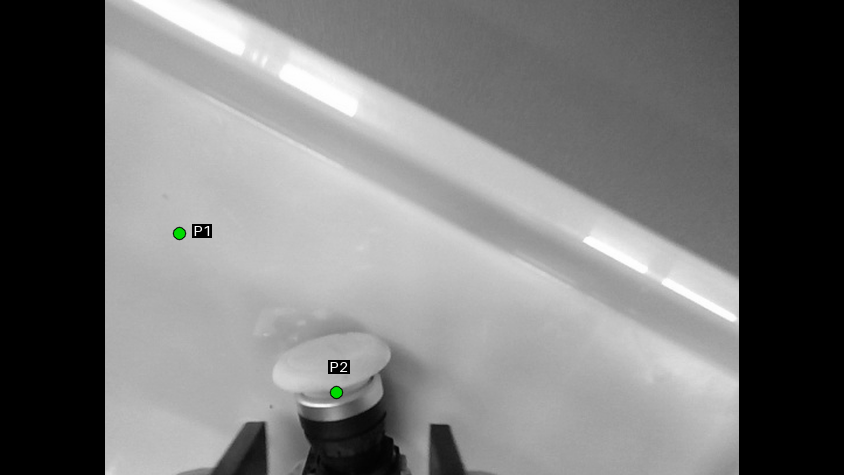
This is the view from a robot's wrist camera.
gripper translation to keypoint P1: Left by 6.3 cm, up by 7.7 cm, forward by 1.1 cm
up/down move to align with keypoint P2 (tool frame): Up by 2.6 cm
